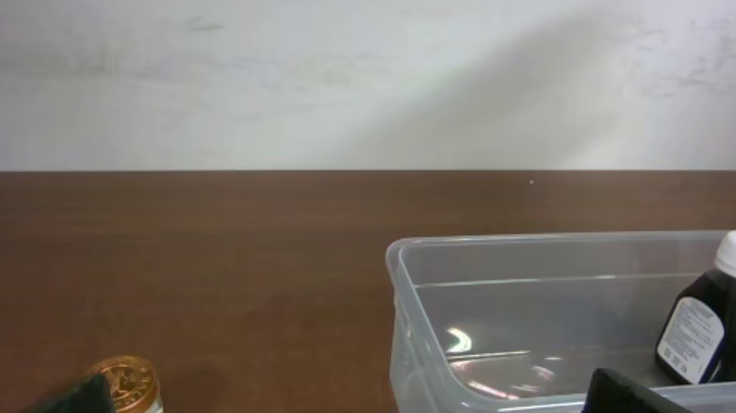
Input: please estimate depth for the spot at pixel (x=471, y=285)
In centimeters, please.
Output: About 31.2 cm.
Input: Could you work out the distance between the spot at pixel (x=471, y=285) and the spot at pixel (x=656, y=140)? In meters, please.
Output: It comes to 0.573 m.
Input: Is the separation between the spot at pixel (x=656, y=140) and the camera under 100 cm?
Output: yes
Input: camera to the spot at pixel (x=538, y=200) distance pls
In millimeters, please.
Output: Maybe 612 mm.
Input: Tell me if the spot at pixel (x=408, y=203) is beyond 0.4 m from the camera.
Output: yes
